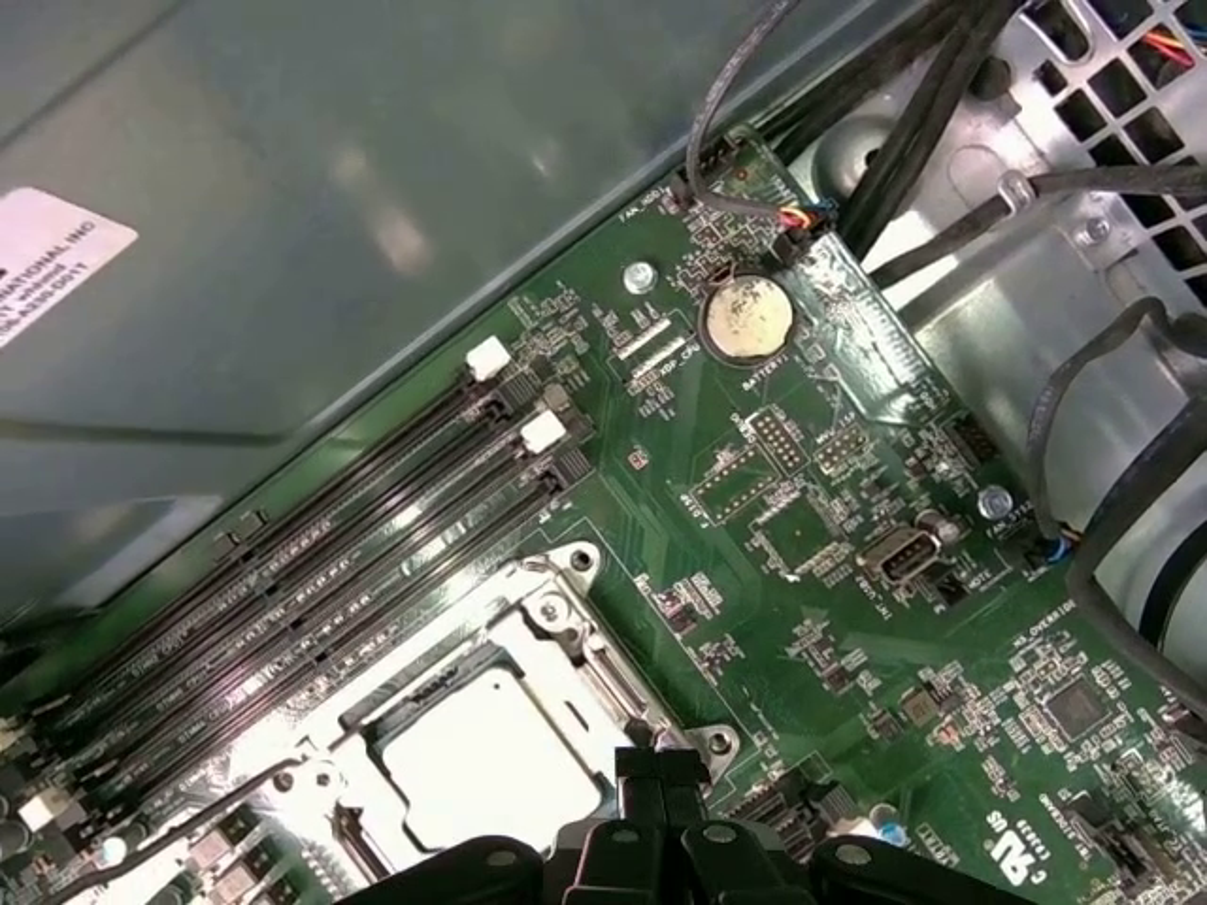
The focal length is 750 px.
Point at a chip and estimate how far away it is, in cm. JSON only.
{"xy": [1075, 707], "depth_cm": 17.8}
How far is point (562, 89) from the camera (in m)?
0.118
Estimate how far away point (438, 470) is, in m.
0.181
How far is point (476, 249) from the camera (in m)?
0.154
